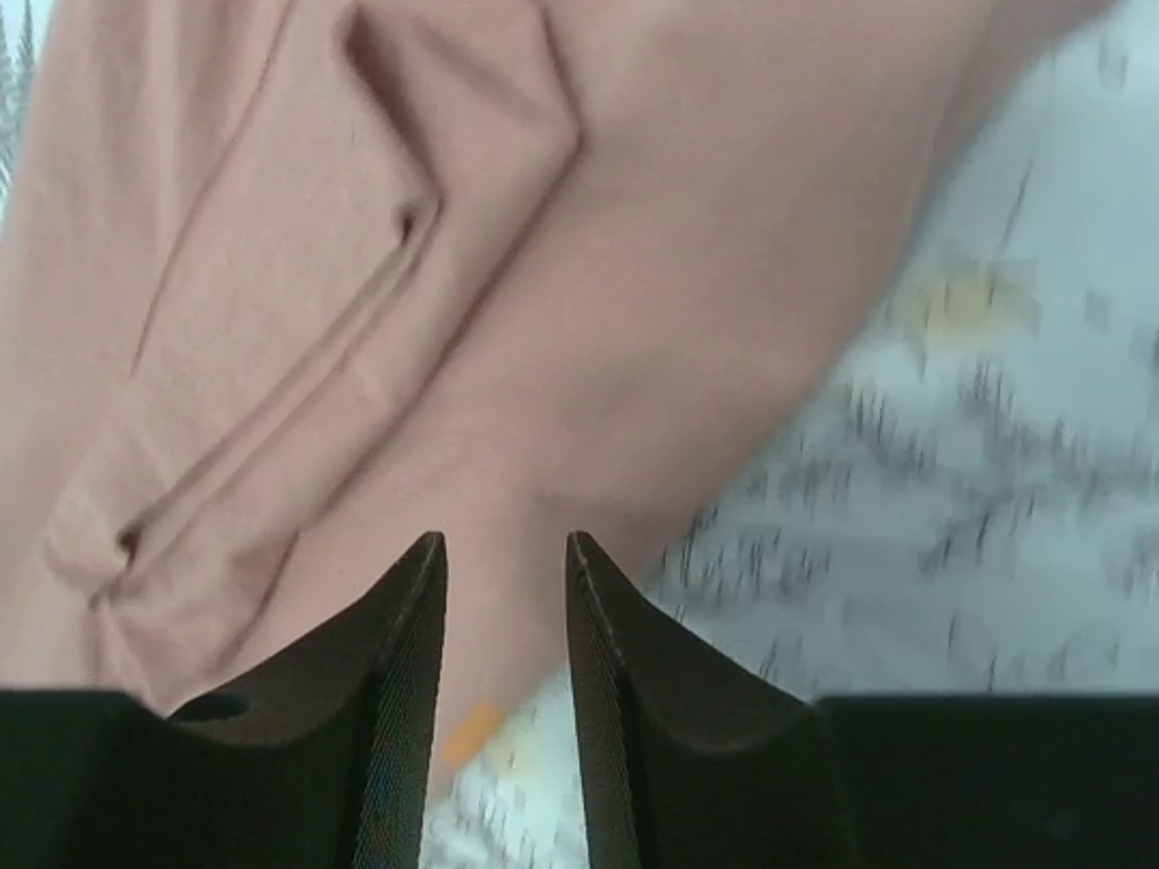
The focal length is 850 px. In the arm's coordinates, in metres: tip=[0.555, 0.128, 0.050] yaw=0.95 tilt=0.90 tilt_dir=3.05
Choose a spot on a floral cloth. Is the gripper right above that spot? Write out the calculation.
Floral cloth: at (971, 520)
Where the gripper would land: (579, 521)
Offset right in the image ≈ 0.070 m
Offset up in the image ≈ 0.008 m
Image right, in the arm's axes = (cos(yaw), sin(yaw)) = (cos(0.95), sin(0.95)) = (0.582, 0.813)
Image up, in the arm's axes = (-sin(yaw), cos(yaw)) = (-0.813, 0.582)
Move = offset right × image right + offset up × image up = 0.070 × (0.582, 0.813) + 0.008 × (-0.813, 0.582) = (0.034, 0.062) m
Target = tip + move = (0.555, 0.128) + (0.034, 0.062) = (0.589, 0.190) m
Distance to move = √(0.034² + 0.062²) = 0.071 m
Lined up (within 0.02 m)? 0.071 ≥ 0.02, so no
